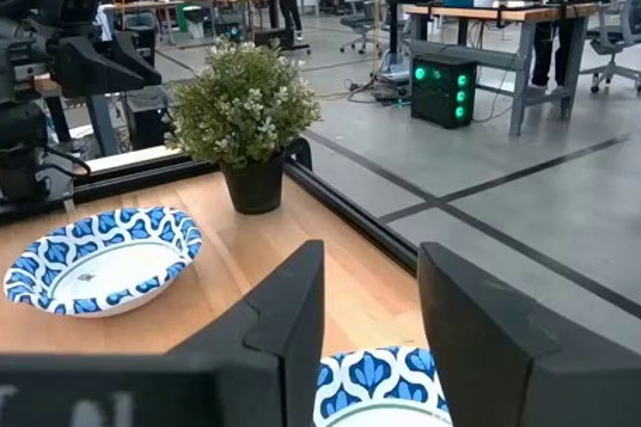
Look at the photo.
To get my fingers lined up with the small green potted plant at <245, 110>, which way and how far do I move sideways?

Left: 9.9 centimeters

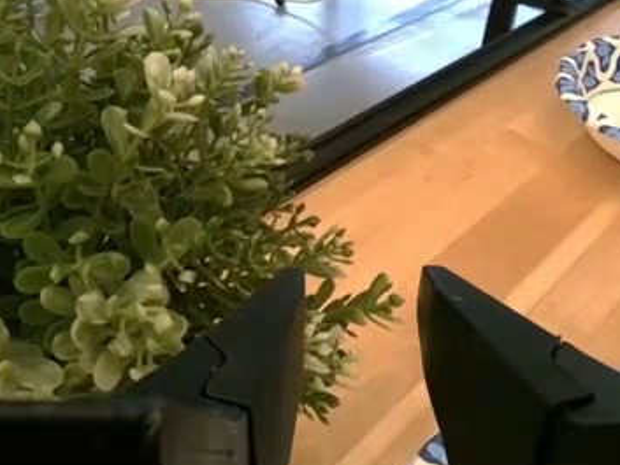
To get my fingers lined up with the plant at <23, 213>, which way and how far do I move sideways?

Left: 7.1 centimeters

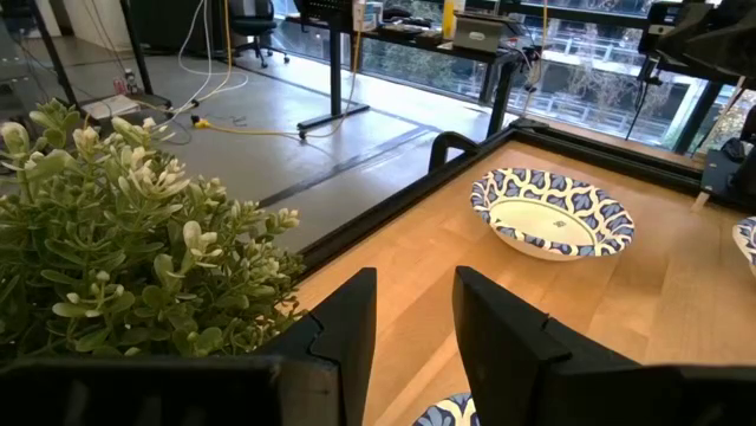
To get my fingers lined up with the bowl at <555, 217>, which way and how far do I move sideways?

Right: 21.7 centimeters

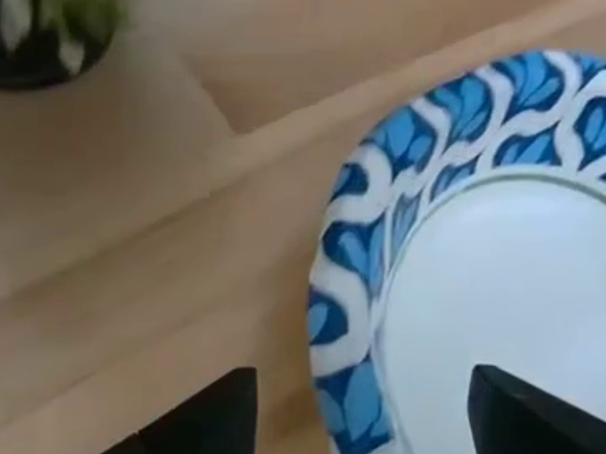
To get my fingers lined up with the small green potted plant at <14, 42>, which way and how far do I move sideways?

Left: 9.4 centimeters

